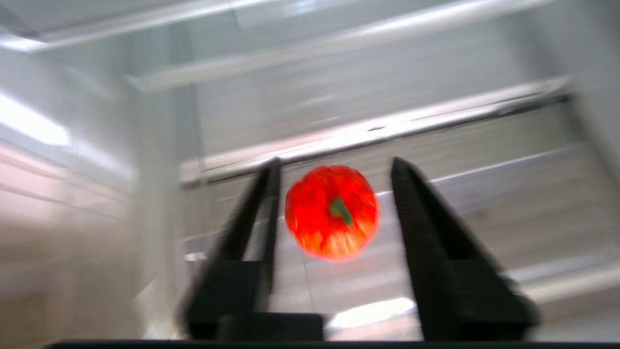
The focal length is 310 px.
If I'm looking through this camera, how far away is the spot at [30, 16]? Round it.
Approx. 0.21 m.

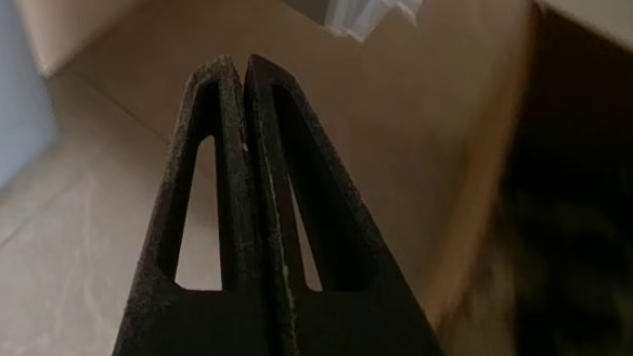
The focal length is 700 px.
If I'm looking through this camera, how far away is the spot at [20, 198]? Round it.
Approx. 1.24 m.

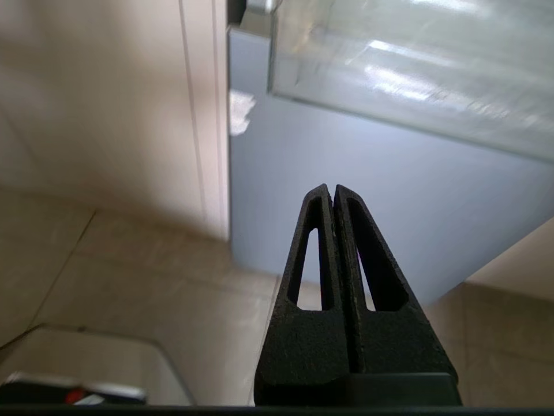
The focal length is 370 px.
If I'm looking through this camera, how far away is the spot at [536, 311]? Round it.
Approx. 1.14 m.

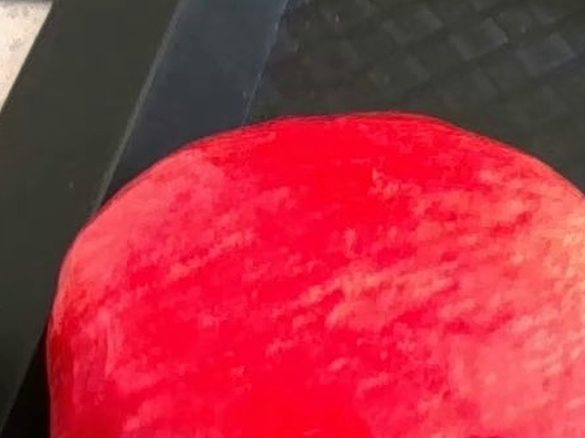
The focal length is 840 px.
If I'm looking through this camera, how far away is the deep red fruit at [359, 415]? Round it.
Approx. 0.08 m.

